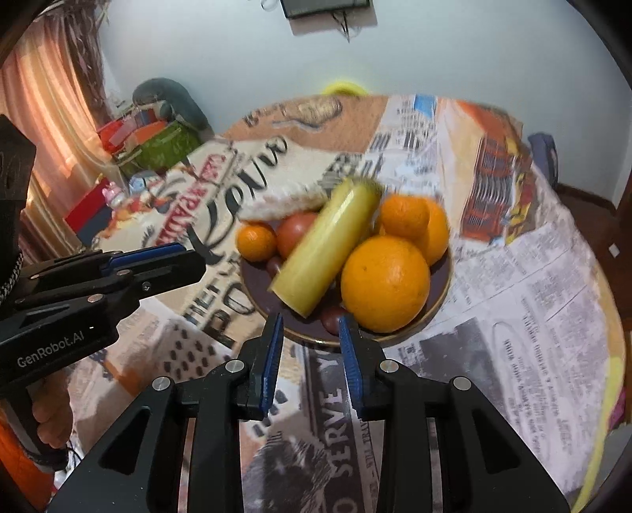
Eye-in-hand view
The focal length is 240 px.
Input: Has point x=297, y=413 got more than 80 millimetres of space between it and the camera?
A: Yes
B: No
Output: A
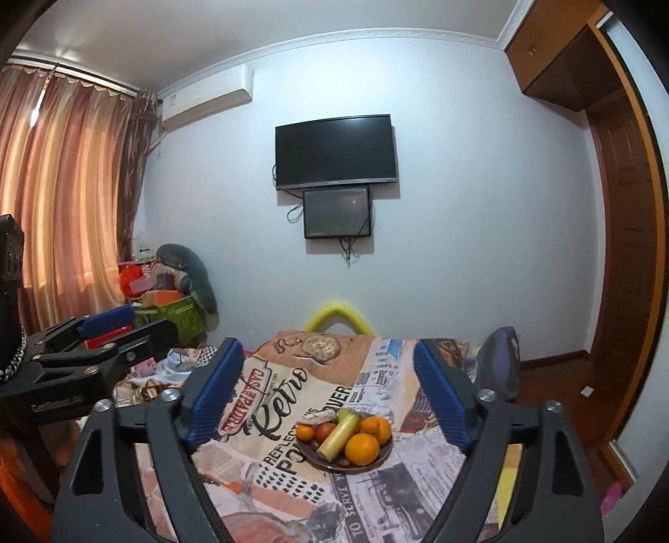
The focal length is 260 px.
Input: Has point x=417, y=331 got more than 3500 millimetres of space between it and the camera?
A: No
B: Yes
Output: A
